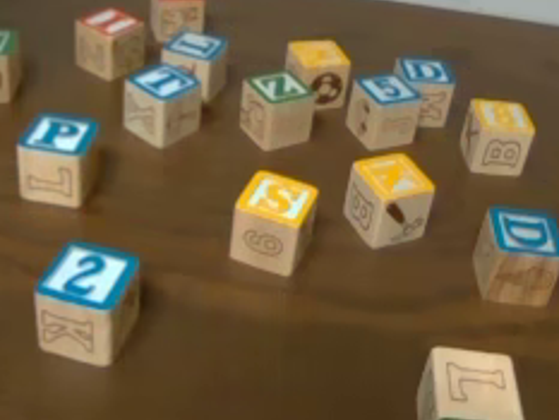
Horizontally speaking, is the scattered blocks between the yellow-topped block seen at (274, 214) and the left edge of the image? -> yes
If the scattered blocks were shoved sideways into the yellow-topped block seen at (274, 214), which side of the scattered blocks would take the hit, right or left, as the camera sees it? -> right
